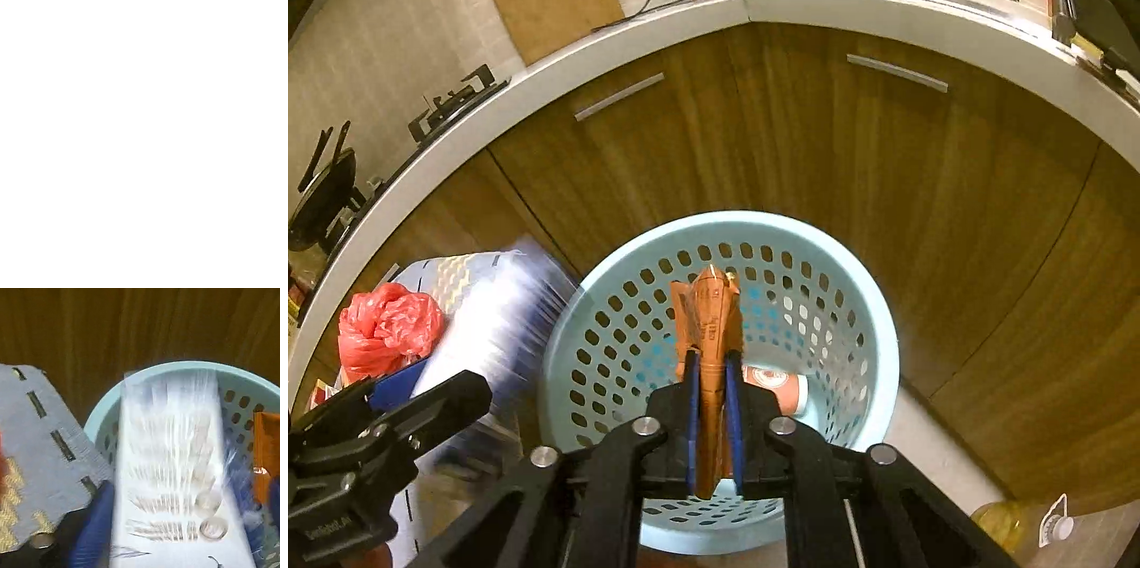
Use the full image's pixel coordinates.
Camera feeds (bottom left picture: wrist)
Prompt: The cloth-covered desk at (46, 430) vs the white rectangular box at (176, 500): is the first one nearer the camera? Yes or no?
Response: No.

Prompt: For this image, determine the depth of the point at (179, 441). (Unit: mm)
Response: Somewhere near 118 millimetres.

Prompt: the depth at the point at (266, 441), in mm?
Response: 196 millimetres.

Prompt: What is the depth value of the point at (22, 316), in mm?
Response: Close to 400 millimetres.

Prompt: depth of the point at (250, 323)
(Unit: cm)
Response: I'd estimate 54 centimetres.

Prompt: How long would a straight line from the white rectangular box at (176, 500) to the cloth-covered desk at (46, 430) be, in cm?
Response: I get 12 centimetres.

